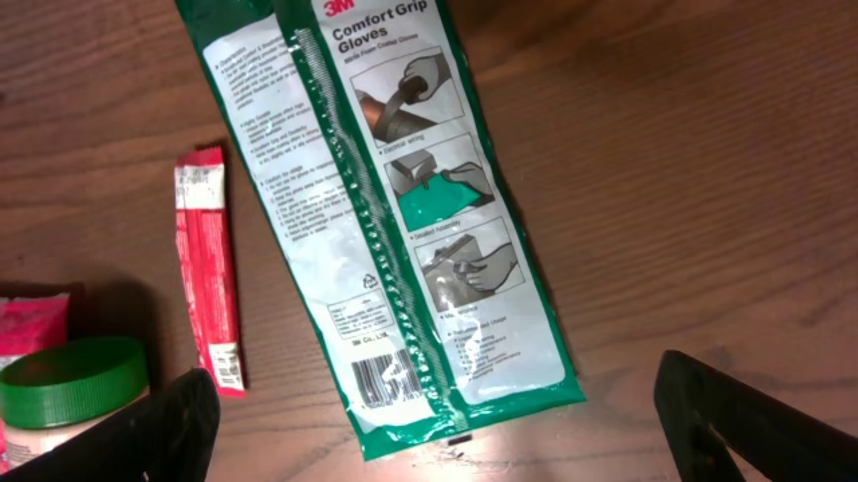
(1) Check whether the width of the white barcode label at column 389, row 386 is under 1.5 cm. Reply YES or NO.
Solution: NO.
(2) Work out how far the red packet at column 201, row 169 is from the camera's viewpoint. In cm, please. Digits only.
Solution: 24.6
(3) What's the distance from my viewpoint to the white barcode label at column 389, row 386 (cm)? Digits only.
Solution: 25.4
